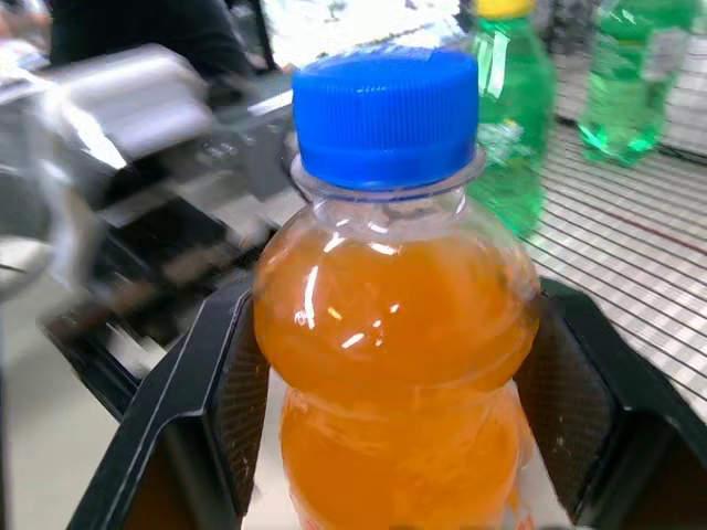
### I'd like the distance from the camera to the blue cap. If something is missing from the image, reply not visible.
5.7 centimetres from the camera.

